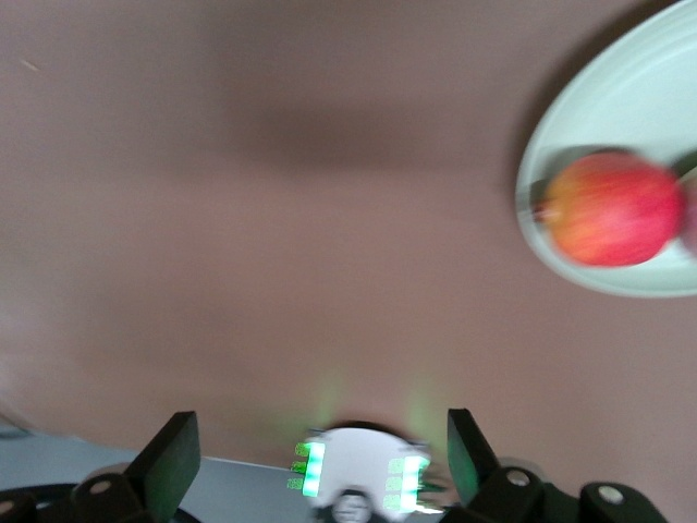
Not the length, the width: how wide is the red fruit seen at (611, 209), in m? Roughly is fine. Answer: Roughly 0.08 m.
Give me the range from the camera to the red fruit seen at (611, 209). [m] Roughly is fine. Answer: Roughly 0.25 m from the viewpoint.
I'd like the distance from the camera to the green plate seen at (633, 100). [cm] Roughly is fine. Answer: The green plate seen at (633, 100) sits about 26 cm away.
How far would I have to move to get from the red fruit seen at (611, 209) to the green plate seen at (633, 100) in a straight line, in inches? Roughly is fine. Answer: Close to 3 in.
